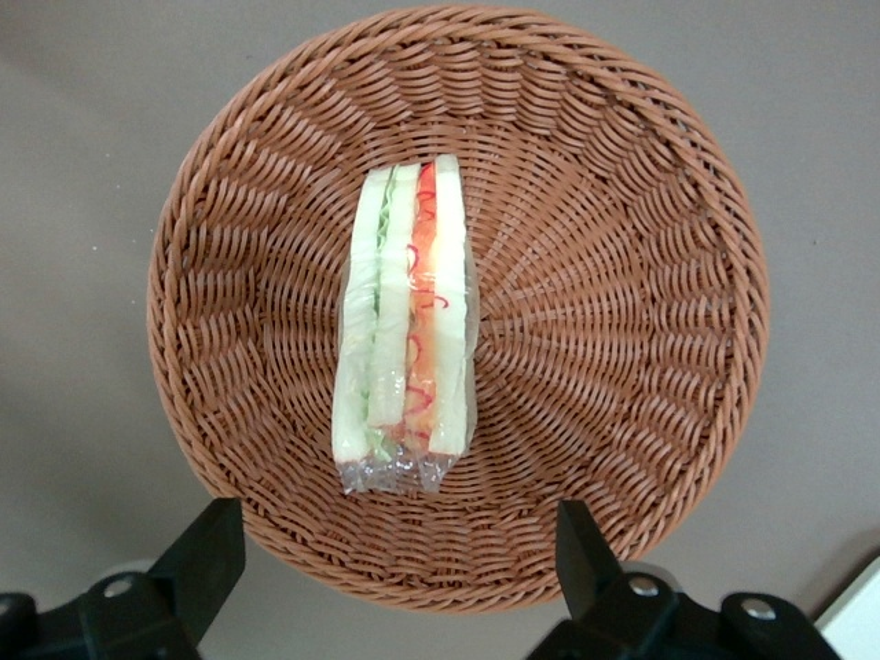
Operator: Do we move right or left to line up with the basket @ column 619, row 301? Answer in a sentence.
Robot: To reach the basket @ column 619, row 301, the hand has to go right.
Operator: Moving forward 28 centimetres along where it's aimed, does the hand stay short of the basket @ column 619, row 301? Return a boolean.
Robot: False
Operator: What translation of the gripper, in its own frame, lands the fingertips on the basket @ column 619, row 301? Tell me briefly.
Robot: It's 10.6 centimetres right, 5.1 centimetres up and 12.8 centimetres forward.
